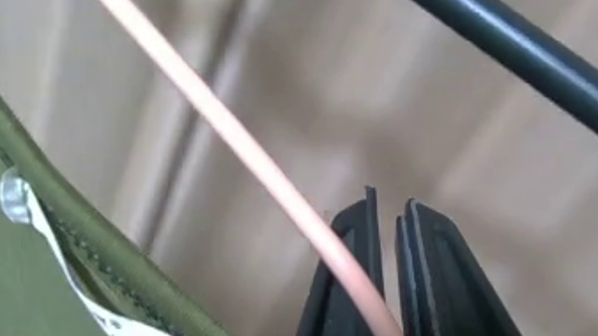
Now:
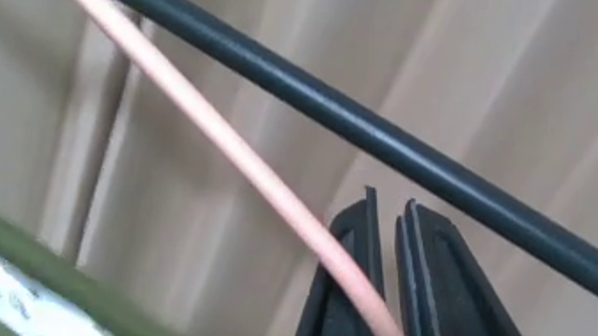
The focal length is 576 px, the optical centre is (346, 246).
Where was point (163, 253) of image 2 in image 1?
[257, 207]
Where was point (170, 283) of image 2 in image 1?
[261, 239]
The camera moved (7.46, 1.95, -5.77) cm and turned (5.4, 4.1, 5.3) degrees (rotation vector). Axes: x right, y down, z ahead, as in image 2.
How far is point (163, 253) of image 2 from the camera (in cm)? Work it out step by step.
In image 1: (257, 207)
Lens distortion: small
Without the rotation = (257, 207) rotated by (-5.4, -4.1, -5.3) degrees = (214, 272)
Parallax in x = 214 - 163 = 51 px
Pixels from centre = 214 - 346 = -132 px
Depth = (focal length * move right - pixels from centre * move ahead) / parallax = (576 * 7.46 - (-132) * (-5.77)) / 51 = (4296.96 - 761.64) / 51 = 3535.32 / 51 = 69.3 cm
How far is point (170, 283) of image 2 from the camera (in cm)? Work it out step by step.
In image 1: (261, 239)
Lens distortion: small
Without the rotation = (261, 239) rotated by (-5.4, -4.1, -5.3) degrees = (220, 304)
Parallax in x = 220 - 170 = 50 px
Pixels from centre = 220 - 346 = -126 px
Depth = (focal length * move right - pixels from centre * move ahead) / parallax = (576 * 7.46 - (-126) * (-5.77)) / 50 = (4296.96 - 727.02) / 50 = 3569.94 / 50 = 71.4 cm
